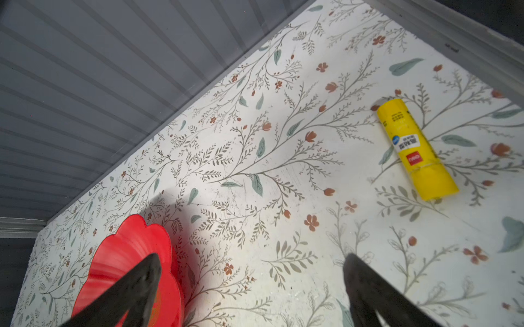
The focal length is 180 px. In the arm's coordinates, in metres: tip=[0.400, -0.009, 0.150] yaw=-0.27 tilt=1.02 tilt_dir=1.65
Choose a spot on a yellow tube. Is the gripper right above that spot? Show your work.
Yellow tube: pixel (435, 185)
Going straight down, the gripper lands at: (312, 260)
Offset right in the image ≈ 0.116 m
Offset up in the image ≈ 0.053 m
Image right, in the arm's axes = (cos(yaw), sin(yaw)) = (cos(-0.27), sin(-0.27)) = (0.964, -0.267)
Image up, in the arm's axes = (-sin(yaw), cos(yaw)) = (0.267, 0.964)
Move = offset right * image right + offset up * image up = 0.116 * (0.964, -0.267) + 0.053 * (0.267, 0.964) = (0.126, 0.020) m
Goal = tip + move = (0.400, -0.009) + (0.126, 0.020) = (0.526, 0.011) m
Length of the move = sqrt(0.126^2 + 0.020^2) = 0.128 m
Lined up (within 0.02 m)? 0.128 >= 0.02, so no
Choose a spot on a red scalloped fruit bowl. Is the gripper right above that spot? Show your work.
Red scalloped fruit bowl: pixel (139, 240)
Going straight down, the gripper lands at: (312, 260)
Offset right in the image ≈ -0.291 m
Offset up in the image ≈ 0.031 m
Image right, in the arm's axes = (cos(yaw), sin(yaw)) = (cos(-0.27), sin(-0.27)) = (0.964, -0.267)
Image up, in the arm's axes = (-sin(yaw), cos(yaw)) = (0.267, 0.964)
Move = offset right * image right + offset up * image up = -0.291 * (0.964, -0.267) + 0.031 * (0.267, 0.964) = (-0.272, 0.108) m
Goal = tip + move = (0.400, -0.009) + (-0.272, 0.108) = (0.128, 0.099) m
Length of the move = sqrt((-0.272)^2 + 0.108^2) = 0.293 m
Lined up (within 0.02 m)? 0.293 >= 0.02, so no
